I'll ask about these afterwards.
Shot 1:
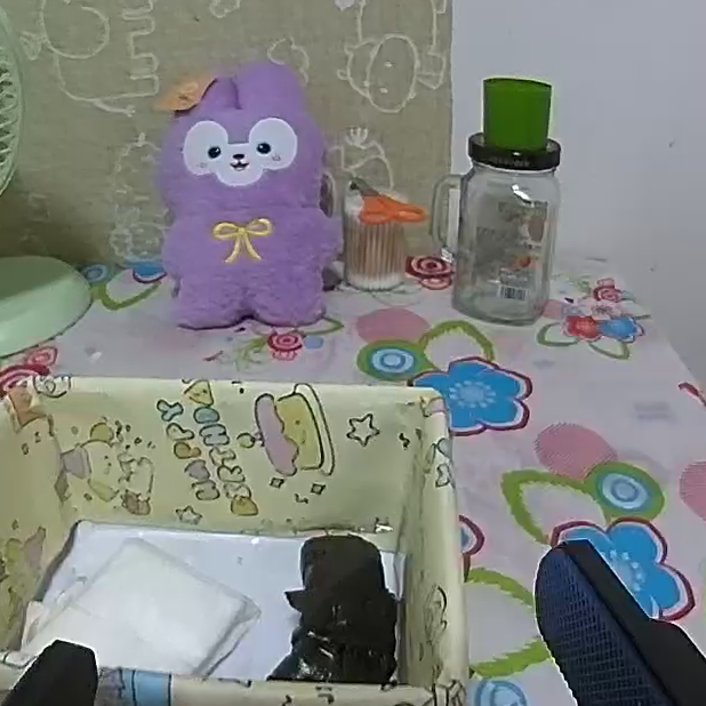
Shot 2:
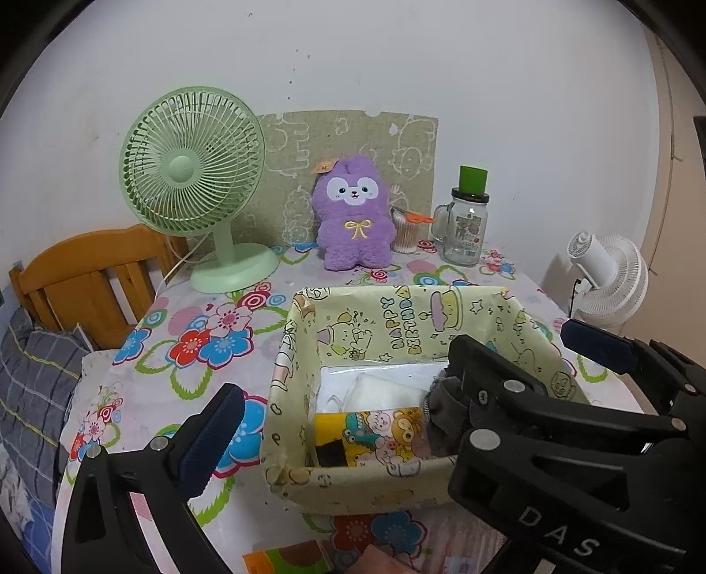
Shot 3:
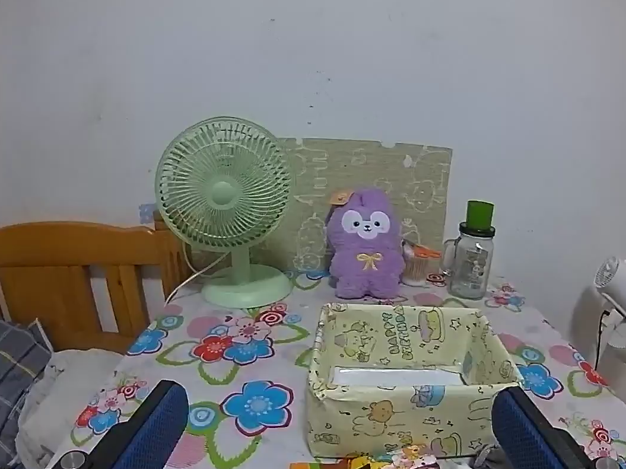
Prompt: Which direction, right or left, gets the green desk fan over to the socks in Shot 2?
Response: right

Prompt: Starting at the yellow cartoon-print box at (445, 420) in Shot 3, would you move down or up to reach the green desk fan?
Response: up

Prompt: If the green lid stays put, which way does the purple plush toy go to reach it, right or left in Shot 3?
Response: right

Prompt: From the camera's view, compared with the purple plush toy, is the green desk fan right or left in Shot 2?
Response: left

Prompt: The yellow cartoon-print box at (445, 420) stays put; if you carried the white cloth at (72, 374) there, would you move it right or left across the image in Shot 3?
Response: right

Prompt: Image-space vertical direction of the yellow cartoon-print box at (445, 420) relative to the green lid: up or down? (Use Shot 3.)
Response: down

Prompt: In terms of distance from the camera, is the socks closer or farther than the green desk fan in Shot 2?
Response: closer

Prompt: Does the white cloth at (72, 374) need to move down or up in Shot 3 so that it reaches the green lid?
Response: up

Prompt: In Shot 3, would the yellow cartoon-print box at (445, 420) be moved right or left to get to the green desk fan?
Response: left

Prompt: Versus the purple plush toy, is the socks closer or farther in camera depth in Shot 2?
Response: closer

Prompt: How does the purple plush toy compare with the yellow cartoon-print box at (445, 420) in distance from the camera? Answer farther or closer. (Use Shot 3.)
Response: farther

